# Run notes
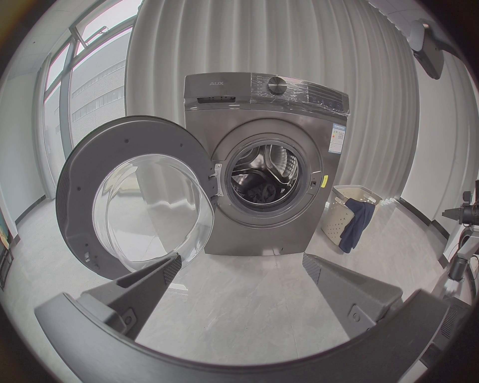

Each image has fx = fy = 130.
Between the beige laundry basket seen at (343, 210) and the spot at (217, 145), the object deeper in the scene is the beige laundry basket seen at (343, 210).
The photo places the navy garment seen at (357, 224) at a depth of 0.556 meters.
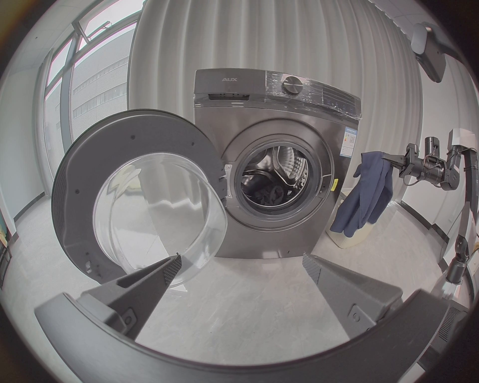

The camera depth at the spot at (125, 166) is 0.175 meters.
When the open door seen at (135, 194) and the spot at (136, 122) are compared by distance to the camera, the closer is the spot at (136, 122).
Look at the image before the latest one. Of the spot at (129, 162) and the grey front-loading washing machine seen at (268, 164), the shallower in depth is the spot at (129, 162).
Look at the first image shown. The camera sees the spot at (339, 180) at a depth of 1.056 meters.
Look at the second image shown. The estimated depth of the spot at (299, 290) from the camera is 0.505 meters.
